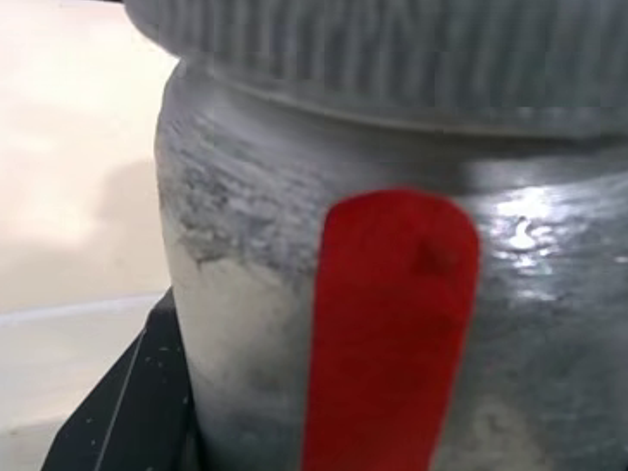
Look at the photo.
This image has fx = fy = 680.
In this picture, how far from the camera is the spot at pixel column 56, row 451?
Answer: ~6 centimetres
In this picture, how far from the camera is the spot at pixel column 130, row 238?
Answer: ~35 centimetres
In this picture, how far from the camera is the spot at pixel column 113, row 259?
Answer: ~33 centimetres
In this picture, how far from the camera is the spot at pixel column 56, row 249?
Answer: ~34 centimetres
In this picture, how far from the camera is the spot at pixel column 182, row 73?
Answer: ~6 centimetres
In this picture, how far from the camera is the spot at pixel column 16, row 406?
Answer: ~25 centimetres
